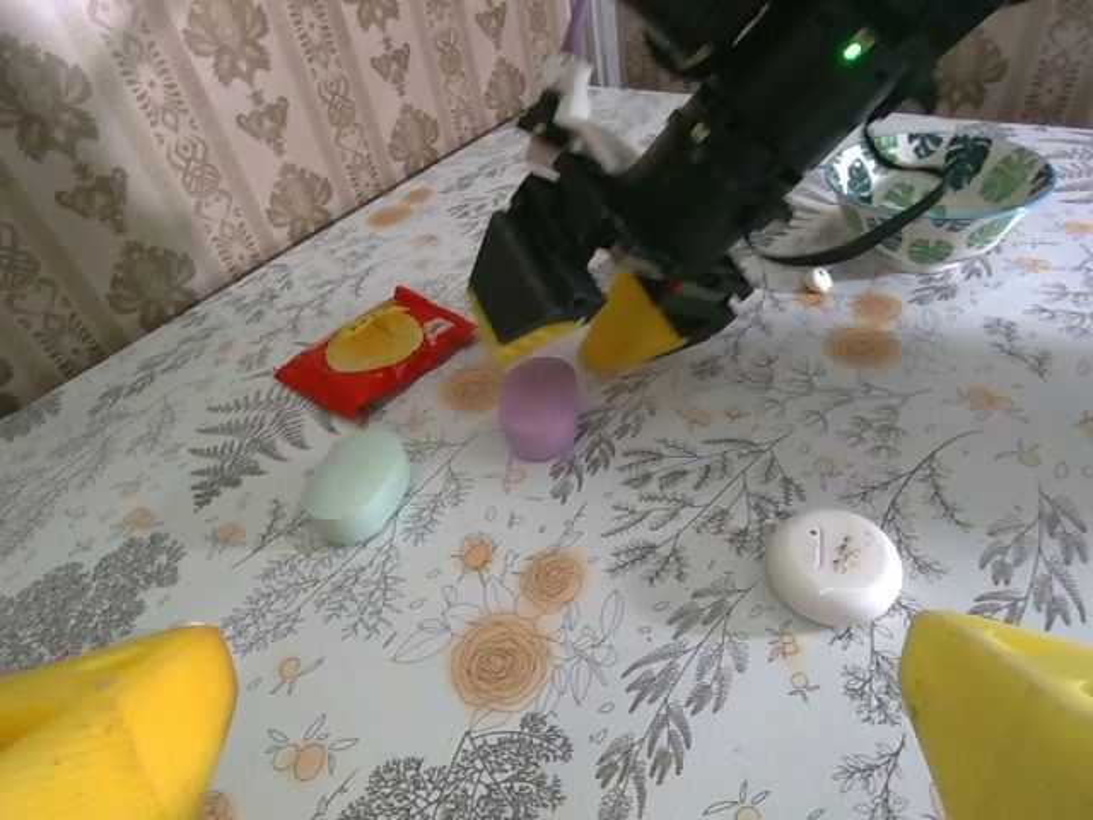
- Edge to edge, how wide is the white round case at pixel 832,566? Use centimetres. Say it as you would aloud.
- five centimetres
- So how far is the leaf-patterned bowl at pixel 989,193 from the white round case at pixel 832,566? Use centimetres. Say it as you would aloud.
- thirty-one centimetres
